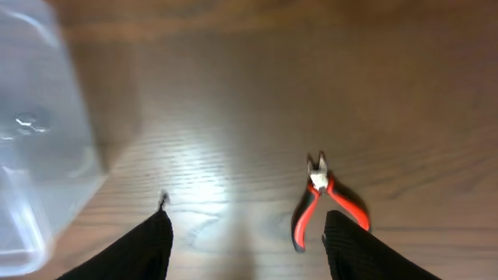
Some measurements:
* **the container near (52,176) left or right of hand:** Left
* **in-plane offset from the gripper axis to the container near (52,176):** 195 millimeters to the left, then 66 millimeters down
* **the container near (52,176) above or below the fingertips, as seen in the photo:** Above
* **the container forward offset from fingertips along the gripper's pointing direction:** 138 millimeters
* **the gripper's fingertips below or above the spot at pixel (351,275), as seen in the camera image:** Above
